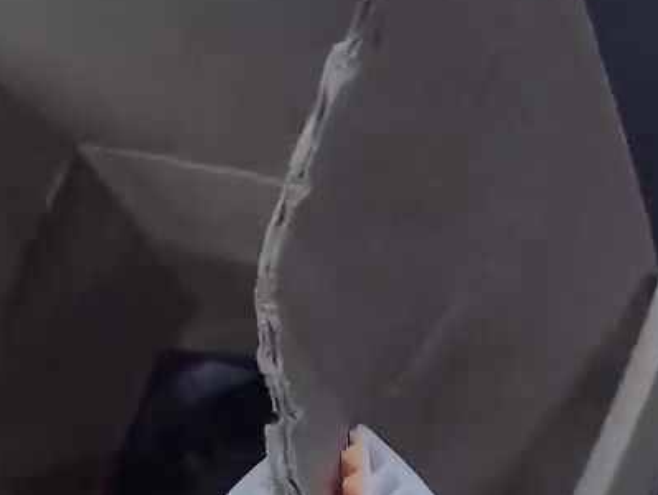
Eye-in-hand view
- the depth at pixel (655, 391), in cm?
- Roughly 16.6 cm from the viewpoint.
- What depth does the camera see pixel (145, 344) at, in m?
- I'd say 0.292 m.
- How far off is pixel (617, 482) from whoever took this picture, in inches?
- It's about 6.4 in away.
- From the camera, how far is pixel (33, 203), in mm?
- It's roughly 252 mm from the lens.
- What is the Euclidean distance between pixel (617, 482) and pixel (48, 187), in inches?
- roughly 7.0 in
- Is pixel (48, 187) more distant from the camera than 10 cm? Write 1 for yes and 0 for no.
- 1
